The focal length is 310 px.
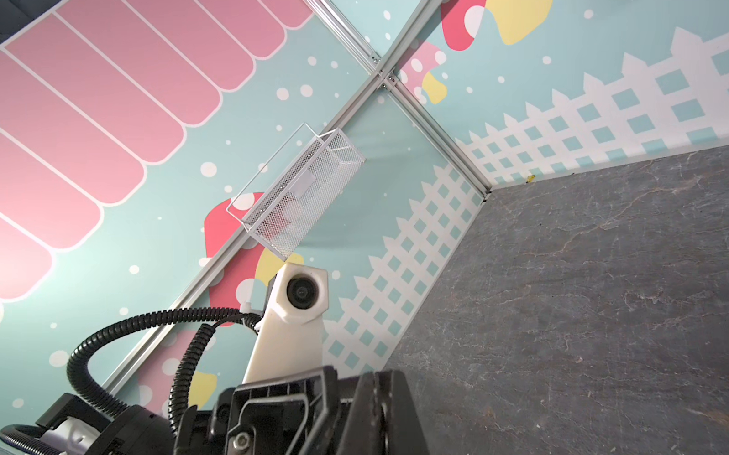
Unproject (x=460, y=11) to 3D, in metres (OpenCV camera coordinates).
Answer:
(0.177, -0.370, 0.540)

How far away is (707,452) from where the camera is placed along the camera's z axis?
242 millimetres

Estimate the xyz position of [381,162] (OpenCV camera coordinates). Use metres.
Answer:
(0.047, -0.162, 0.798)

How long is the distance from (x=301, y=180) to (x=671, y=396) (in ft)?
1.865

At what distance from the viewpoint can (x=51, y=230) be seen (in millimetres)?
603

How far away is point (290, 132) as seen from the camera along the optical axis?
28.73 inches

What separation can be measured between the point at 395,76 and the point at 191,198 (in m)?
0.553

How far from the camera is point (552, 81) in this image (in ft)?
1.706

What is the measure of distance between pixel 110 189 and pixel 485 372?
752 millimetres

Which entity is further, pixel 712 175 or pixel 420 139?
pixel 420 139

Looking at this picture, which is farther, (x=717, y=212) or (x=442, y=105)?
(x=442, y=105)

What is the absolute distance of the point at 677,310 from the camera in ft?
1.035

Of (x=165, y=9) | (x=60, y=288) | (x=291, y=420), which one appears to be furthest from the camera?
(x=165, y=9)

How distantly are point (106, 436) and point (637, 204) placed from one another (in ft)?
2.040

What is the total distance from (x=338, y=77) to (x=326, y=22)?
122 mm

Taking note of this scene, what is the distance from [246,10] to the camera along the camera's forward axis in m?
0.707

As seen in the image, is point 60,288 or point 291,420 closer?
point 291,420

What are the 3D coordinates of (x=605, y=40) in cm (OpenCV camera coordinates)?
(35.5, -25.8, 42.1)

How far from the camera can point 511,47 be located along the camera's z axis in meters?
0.527

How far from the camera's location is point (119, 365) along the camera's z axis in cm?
61.4

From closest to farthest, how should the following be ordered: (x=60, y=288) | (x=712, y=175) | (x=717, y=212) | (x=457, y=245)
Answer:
(x=717, y=212)
(x=712, y=175)
(x=60, y=288)
(x=457, y=245)

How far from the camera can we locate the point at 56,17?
60.8 cm

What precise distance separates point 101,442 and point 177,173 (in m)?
0.578
